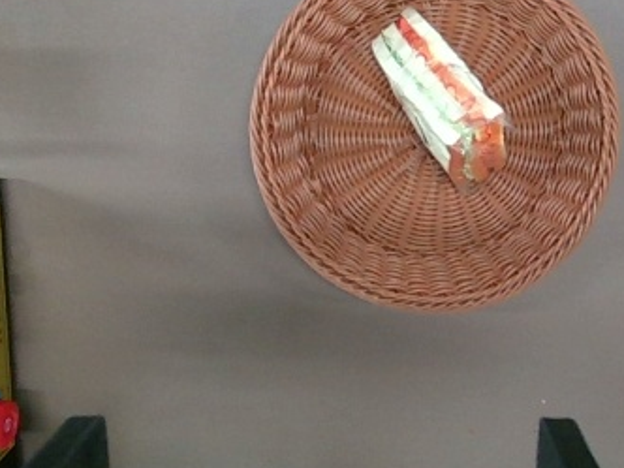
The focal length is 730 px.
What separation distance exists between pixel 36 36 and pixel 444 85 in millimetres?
358

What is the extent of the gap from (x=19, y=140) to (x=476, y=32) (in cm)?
40.7

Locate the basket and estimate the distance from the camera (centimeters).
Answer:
(322, 222), 62.1 centimeters

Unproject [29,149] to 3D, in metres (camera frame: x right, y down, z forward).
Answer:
(-0.247, -0.075, 0.663)

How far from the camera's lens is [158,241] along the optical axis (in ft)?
2.200

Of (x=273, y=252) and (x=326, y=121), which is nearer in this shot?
(x=326, y=121)

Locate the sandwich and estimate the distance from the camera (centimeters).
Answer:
[440,98], 50.4 centimeters

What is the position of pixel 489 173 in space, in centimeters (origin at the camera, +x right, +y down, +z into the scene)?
(14.9, -5.1, 60.0)

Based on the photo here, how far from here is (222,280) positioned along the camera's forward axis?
0.674 meters

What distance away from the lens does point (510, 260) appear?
23.61 inches

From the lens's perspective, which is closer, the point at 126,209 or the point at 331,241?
the point at 331,241

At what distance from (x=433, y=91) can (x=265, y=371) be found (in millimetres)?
317

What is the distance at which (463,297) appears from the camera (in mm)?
596

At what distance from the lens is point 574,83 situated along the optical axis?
56.8 centimetres

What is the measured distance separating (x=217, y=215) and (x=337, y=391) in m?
0.198

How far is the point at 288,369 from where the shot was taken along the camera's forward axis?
687 millimetres

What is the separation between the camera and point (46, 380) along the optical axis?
2.344ft

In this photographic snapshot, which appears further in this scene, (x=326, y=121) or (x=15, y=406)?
(x=15, y=406)

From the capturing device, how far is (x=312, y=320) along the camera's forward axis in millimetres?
674
